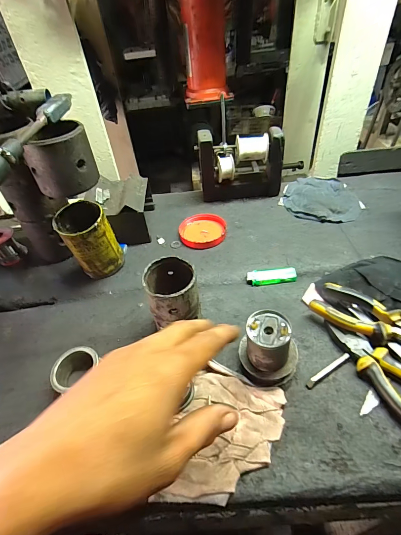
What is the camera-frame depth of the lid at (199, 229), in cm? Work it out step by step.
Edge pixels: (178, 231), (226, 231)
Actual span across the line of sight ~ 9.3 cm
Span in pixels = 226 - 178 = 48 px
Focal length ~ 300 px
Distance from the camera = focal length * actual span / span in pixels = 300 * 9.3 / 48 = 58.1 cm
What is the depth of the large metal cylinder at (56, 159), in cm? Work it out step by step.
Edge pixels: (49, 124), (74, 197)
Actual span across the line of sight ~ 11.0 cm
Span in pixels = sqrt((74 - 49)**2 + (197 - 124)**2) = 77 px
Distance from the camera = focal length * actual span / span in pixels = 300 * 11.0 / 77 = 42.9 cm
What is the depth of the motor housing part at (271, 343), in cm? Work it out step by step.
Edge pixels: (267, 309), (267, 386)
Actual span across the line of sight ~ 9.3 cm
Span in pixels = 386 - 309 = 77 px
Distance from the camera = focal length * actual span / span in pixels = 300 * 9.3 / 77 = 36.2 cm
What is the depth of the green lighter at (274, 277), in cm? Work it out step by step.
Edge pixels: (246, 279), (296, 275)
Actual span across the line of sight ~ 8.3 cm
Span in pixels = sqrt((296 - 246)**2 + (279 - 275)**2) = 50 px
Distance from the camera = focal length * actual span / span in pixels = 300 * 8.3 / 50 = 49.8 cm
